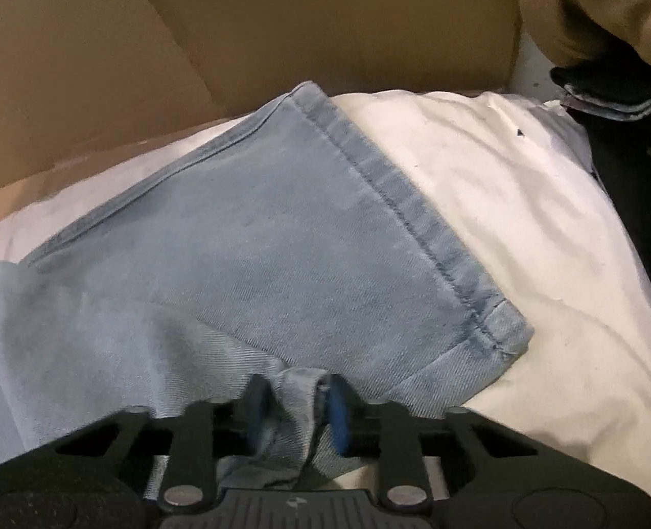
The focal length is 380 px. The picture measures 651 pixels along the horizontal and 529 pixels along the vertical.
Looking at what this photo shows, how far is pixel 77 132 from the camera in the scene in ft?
0.940

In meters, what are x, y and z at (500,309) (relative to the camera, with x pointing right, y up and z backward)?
(0.071, -0.017, -0.141)

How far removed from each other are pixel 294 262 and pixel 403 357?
0.067 m

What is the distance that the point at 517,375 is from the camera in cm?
13.6

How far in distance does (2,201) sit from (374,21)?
1.425 ft

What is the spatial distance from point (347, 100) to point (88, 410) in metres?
0.228

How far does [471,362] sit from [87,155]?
37.0 centimetres

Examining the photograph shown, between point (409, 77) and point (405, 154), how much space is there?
0.090 metres

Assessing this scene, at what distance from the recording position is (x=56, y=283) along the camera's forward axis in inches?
7.81

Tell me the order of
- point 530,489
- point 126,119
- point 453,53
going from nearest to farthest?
point 530,489, point 453,53, point 126,119

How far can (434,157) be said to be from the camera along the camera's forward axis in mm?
194

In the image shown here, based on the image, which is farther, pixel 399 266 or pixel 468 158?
pixel 468 158

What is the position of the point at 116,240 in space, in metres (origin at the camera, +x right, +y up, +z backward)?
(-0.128, 0.016, -0.208)

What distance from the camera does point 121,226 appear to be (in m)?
0.214

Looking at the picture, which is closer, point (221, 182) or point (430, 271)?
point (430, 271)

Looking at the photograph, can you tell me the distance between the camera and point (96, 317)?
0.164 metres

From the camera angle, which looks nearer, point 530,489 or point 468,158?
point 530,489

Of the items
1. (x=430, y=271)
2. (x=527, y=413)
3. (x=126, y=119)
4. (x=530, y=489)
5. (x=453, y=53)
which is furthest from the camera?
(x=126, y=119)

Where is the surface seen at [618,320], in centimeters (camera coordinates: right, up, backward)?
(13.8, -2.3, -13.6)

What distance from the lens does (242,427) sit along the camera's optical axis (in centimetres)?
8.2

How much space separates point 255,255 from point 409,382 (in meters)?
0.094

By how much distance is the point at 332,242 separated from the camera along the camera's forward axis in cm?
17.8

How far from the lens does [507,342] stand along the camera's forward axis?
136 millimetres
